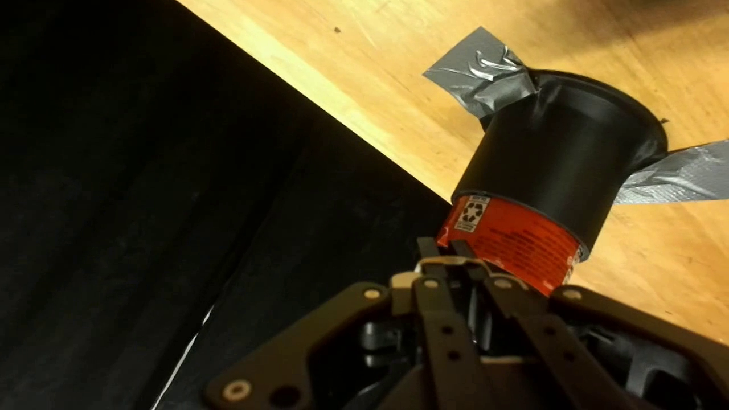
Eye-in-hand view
the red label est. width: 1.3 inches
sensor-to-red label distance: 7.7 inches
object length the red label: 2.5 inches
the black holder depth: 8.1 inches
